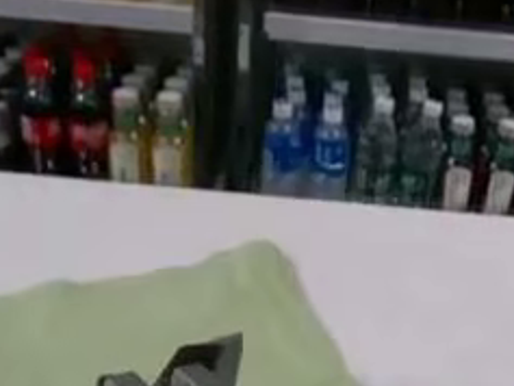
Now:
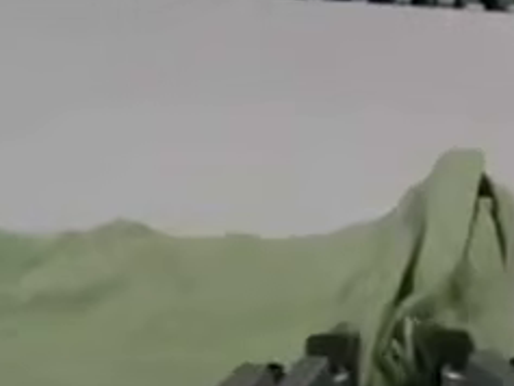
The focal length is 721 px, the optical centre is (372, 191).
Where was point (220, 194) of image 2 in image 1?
out of view
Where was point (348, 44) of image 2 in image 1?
[335, 296]
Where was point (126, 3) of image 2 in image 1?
[9, 208]
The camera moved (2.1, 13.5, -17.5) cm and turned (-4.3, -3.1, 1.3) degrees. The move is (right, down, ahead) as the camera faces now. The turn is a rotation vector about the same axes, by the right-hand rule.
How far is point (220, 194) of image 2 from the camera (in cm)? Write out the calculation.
Match in image 1: out of view, so can't triangulate
Depth by eye ≈ 35.5 cm
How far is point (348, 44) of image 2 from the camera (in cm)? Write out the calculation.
Match in image 1: (335, 296)
Lens distortion: small
Without the rotation = (335, 296) rotated by (4.3, 3.1, -1.3) degrees = (376, 241)
Disparity in y = 241 - 44 = 197 px
Pixels from centre = 241 - 191 = 50 px
Depth = (focal length · move down - pixels from centre · move ahead) / disparity = (721 · 13.5 - 50 · (-17.5)) / 197 = (9733.5 - (-875)) / 197 = 10608.5 / 197 = 53.9 cm
